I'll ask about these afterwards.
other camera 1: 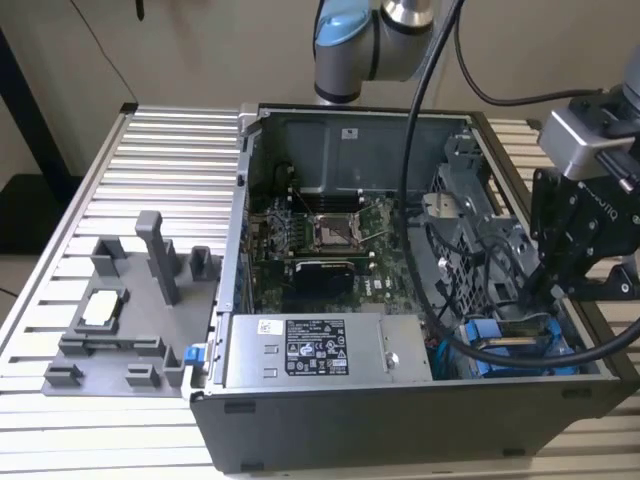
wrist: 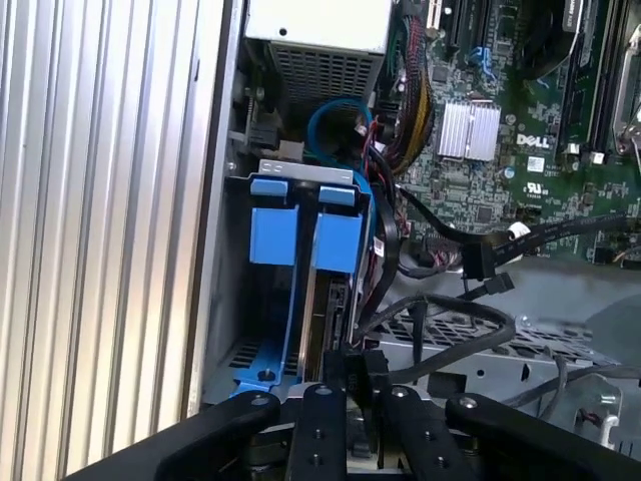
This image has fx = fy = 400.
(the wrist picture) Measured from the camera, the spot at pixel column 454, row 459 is 3 in away.
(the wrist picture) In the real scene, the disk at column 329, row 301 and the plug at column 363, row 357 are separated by 2 in, point to point.
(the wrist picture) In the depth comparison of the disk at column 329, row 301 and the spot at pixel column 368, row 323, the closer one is the disk at column 329, row 301.
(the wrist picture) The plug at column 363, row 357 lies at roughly 6 in from the camera.
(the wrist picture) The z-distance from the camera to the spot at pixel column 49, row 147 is 13 in.
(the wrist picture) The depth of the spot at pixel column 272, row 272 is 13 in.
